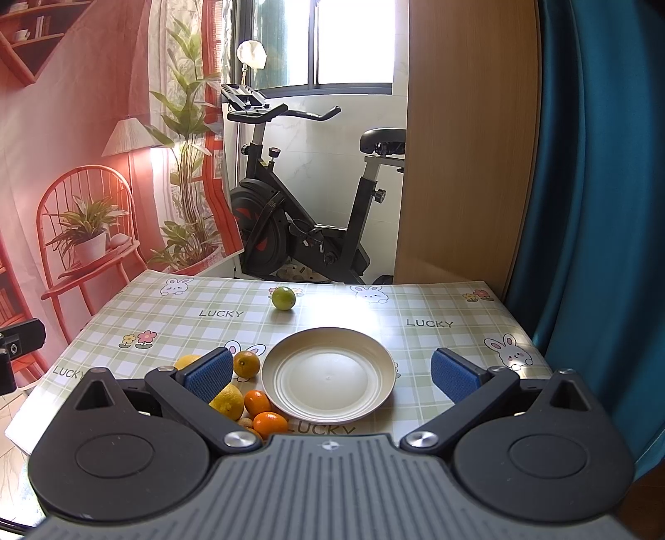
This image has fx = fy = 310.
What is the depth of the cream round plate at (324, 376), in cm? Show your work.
Real span ≈ 19.1 cm
Edges: (261, 375), (395, 375)
Apparent span = 395 - 261 = 134 px
Depth = focal length * real span / apparent span = 310 * 19.1 / 134 = 44.2 cm
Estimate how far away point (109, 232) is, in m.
0.88
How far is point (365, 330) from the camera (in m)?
0.54
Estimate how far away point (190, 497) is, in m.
0.04
